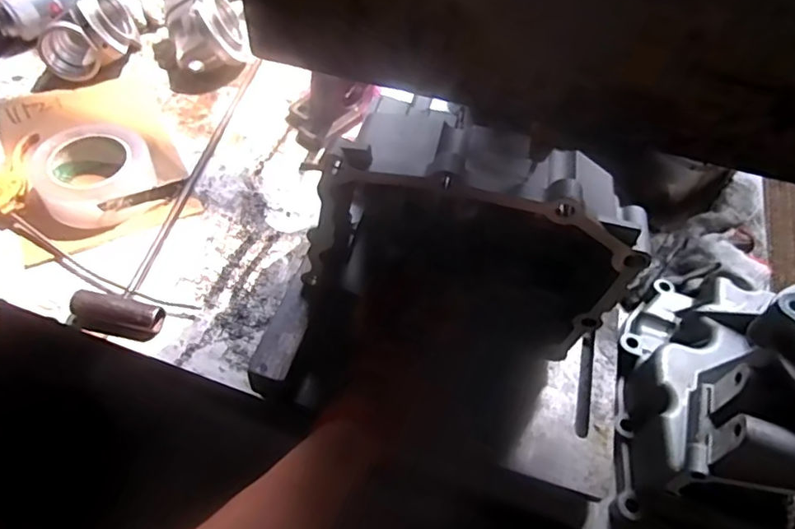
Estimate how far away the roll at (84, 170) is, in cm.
63.7
